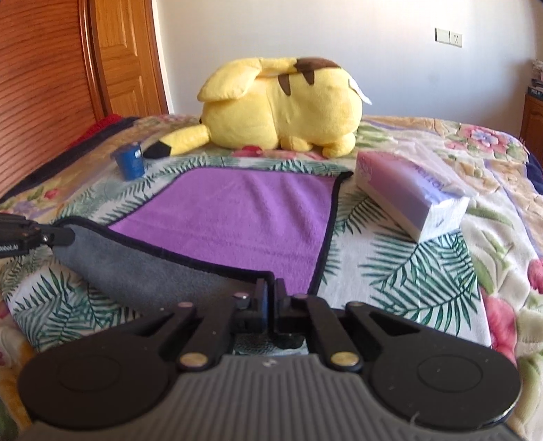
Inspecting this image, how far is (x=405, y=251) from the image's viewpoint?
0.821ft

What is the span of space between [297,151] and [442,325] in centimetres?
44.8

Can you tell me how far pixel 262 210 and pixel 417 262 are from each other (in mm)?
195

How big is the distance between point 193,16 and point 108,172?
145.5 centimetres

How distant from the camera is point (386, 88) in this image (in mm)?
1210

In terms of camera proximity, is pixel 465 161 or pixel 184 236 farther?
pixel 465 161

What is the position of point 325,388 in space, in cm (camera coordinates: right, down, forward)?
(1.2, 3.6, 4.6)

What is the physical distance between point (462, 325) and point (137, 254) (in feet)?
0.928

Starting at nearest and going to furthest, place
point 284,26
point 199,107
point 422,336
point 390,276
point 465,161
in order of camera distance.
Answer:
point 422,336 < point 390,276 < point 465,161 < point 284,26 < point 199,107

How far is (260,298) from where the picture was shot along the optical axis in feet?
0.336

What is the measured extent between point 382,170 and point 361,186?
58 mm

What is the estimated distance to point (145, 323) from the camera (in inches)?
2.79

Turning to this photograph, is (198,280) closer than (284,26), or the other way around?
(198,280)

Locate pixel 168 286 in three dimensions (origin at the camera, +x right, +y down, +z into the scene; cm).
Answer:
(-7.2, 4.6, 16.6)

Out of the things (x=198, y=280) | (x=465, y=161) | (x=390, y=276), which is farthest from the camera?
(x=465, y=161)

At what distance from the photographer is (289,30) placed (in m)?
1.182

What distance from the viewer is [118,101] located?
1272 millimetres

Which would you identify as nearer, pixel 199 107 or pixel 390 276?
pixel 390 276

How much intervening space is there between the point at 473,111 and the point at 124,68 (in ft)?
7.021

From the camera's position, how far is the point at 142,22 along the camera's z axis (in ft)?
3.979

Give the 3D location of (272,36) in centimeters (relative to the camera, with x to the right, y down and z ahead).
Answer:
(0.5, -108.8, 123.3)

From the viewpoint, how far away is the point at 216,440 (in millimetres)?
32

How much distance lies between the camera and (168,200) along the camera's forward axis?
36.6 centimetres
